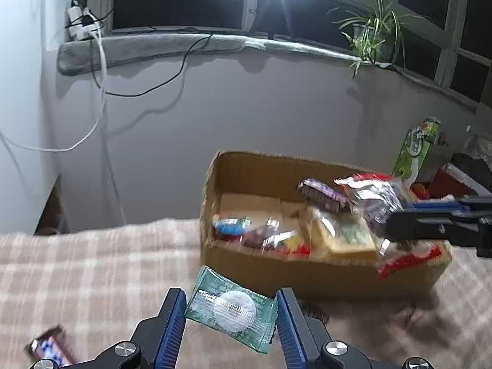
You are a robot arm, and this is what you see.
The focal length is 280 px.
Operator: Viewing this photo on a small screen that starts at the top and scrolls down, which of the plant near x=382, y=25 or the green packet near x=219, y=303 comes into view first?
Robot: the plant
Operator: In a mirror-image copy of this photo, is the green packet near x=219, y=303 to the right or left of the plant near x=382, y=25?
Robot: right
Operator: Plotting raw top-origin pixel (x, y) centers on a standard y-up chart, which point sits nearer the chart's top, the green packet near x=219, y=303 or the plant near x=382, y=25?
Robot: the green packet
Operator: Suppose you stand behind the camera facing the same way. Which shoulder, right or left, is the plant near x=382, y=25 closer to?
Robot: right
